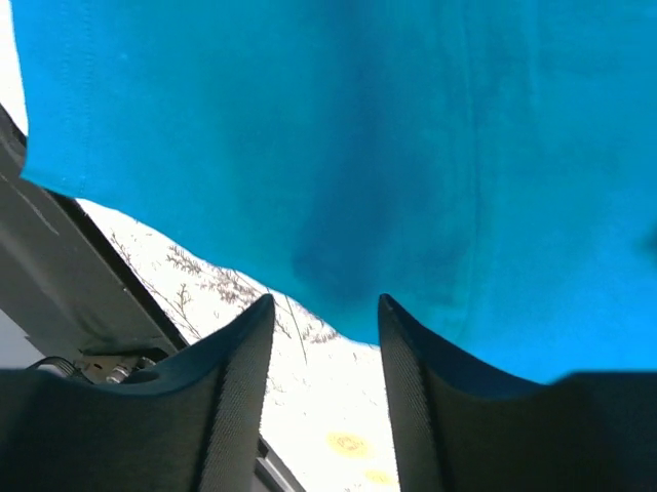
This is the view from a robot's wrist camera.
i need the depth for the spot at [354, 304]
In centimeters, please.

Roughly 17 centimeters.

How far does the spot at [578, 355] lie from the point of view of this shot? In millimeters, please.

Maybe 151 millimeters.

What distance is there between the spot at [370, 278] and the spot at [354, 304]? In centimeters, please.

roughly 2 centimeters

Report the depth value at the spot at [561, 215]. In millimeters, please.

I'd estimate 120 millimeters.

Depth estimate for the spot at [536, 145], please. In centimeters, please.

Approximately 11 centimeters.

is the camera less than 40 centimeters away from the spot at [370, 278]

yep

